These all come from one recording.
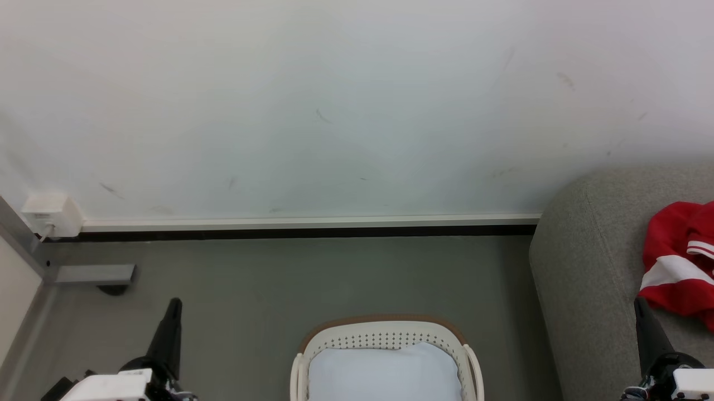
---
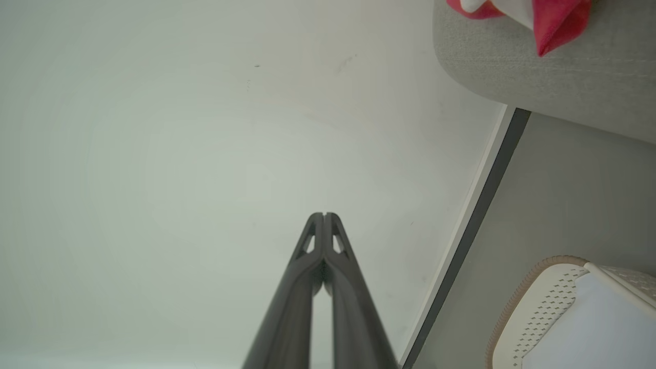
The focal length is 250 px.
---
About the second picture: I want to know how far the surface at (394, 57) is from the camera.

From where the picture was taken, the surface at (394, 57) is about 46.9 centimetres away.

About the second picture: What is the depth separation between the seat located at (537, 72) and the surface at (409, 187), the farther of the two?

The surface at (409, 187) sits deeper in the scene than the seat located at (537, 72), by 40.6 centimetres.

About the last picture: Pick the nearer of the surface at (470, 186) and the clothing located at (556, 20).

Of the surface at (470, 186) and the clothing located at (556, 20), the lower depth value goes to the clothing located at (556, 20).

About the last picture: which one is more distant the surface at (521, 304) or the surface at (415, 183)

Of the pair the surface at (521, 304) and the surface at (415, 183), the one farther out is the surface at (415, 183).

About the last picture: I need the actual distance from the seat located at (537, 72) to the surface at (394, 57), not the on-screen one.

The 3D distance between the seat located at (537, 72) and the surface at (394, 57) comes to 32.9 centimetres.

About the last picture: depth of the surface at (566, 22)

Along the camera's viewing axis, the surface at (566, 22) is 13.7 centimetres out.

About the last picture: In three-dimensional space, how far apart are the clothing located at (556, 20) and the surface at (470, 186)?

The estimated distance from the surface at (470, 186) to the clothing located at (556, 20) is 52.4 centimetres.

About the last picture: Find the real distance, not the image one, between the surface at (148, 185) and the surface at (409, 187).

A string stretched from the surface at (148, 185) to the surface at (409, 187) would measure 61.1 centimetres.

